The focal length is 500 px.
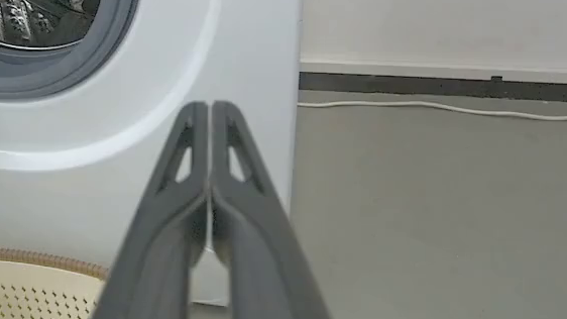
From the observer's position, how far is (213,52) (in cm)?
40.3

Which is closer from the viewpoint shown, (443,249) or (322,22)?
(443,249)

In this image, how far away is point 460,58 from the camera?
3.231 ft

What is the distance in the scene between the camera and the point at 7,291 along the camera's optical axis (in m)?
0.552

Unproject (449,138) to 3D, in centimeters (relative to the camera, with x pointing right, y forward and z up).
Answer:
(29.6, 96.7, 4.1)

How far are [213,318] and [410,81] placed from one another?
0.610m

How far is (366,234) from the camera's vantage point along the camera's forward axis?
2.585ft

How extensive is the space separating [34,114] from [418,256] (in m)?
0.552

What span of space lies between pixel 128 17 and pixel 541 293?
0.633 m

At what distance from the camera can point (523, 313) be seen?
706mm

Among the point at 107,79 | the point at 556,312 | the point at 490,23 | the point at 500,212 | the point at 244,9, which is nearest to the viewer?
the point at 244,9

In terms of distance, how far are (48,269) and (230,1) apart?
362 mm

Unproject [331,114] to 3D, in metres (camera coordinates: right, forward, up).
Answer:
(0.091, 1.009, 0.090)

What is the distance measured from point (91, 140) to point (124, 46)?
120mm

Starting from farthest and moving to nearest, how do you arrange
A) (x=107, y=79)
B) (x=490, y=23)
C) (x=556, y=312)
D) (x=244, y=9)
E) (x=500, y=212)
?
(x=490, y=23)
(x=500, y=212)
(x=556, y=312)
(x=107, y=79)
(x=244, y=9)

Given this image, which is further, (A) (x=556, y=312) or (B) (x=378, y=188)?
(B) (x=378, y=188)

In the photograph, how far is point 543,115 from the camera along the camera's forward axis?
3.320 ft

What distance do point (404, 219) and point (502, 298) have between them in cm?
16.2

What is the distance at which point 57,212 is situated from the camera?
545 millimetres

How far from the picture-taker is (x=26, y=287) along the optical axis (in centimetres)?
54.8

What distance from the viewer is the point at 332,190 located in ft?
2.795

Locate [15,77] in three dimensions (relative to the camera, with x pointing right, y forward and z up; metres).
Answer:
(-0.269, 0.458, 0.080)
